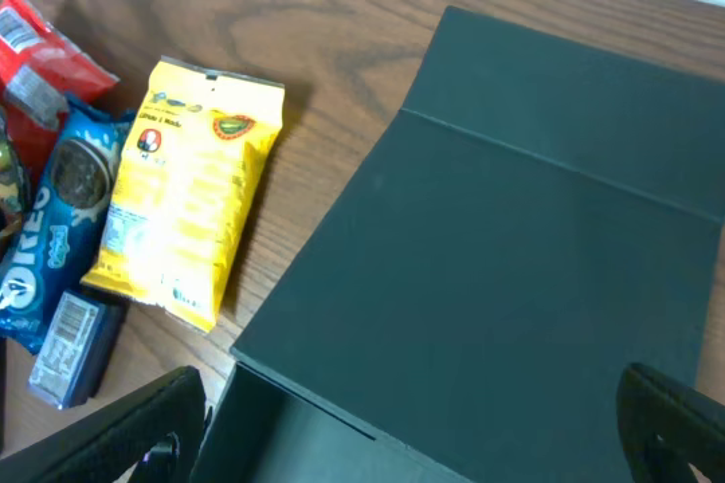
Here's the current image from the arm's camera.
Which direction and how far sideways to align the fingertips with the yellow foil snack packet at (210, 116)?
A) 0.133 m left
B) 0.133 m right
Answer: A
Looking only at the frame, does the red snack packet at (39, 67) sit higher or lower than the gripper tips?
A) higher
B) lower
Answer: A
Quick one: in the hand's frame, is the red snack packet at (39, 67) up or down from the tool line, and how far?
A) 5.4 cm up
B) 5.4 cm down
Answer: A
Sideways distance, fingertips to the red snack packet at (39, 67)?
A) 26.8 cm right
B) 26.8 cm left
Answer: B
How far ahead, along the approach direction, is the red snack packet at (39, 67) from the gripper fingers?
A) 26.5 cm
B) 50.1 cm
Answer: A
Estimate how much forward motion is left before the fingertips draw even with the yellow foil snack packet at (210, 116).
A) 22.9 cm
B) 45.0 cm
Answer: A
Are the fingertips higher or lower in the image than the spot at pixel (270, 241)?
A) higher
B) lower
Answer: B
